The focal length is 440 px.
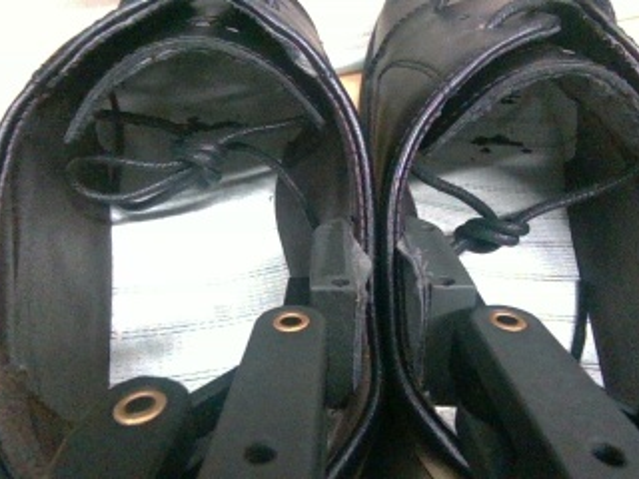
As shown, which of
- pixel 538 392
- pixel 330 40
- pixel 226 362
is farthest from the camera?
pixel 330 40

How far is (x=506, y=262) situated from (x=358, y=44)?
0.149 metres

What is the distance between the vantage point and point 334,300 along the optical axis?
8.0 cm

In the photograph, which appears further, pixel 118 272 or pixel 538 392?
pixel 118 272

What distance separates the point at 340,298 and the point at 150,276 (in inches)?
5.34

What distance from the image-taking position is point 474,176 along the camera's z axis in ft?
0.680

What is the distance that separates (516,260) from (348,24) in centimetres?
16.9

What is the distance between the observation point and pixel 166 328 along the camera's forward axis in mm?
185

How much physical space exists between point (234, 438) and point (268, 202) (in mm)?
160

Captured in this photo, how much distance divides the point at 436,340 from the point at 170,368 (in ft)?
0.433

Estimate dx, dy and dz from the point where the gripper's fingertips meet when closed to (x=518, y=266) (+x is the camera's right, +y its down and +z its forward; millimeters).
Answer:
(79, 11, 88)

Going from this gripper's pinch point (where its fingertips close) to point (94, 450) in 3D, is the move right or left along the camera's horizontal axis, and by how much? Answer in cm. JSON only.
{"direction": "left", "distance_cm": 4.1}

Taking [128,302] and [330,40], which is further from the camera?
[330,40]

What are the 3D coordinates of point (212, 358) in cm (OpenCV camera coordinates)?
(-4.4, 4.9, 18.0)

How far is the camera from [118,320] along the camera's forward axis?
182 millimetres

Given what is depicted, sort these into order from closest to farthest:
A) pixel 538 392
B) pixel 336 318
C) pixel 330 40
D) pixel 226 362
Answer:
pixel 538 392 → pixel 336 318 → pixel 226 362 → pixel 330 40

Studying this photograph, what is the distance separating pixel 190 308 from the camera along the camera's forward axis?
18.9cm

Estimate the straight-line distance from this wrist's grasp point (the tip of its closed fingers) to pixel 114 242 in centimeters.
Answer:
13.2

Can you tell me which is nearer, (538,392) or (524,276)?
(538,392)

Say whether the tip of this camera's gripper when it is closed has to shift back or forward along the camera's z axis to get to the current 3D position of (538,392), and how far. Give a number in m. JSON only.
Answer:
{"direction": "back", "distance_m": 0.054}

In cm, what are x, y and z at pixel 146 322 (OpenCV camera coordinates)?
(-7.3, 3.5, 18.4)

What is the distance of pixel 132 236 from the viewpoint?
0.196 metres

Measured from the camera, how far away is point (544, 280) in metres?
0.196

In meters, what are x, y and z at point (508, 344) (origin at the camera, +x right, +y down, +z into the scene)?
(0.030, 0.016, 0.067)

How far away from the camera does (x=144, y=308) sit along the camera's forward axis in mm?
187

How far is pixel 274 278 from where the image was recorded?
0.632 feet
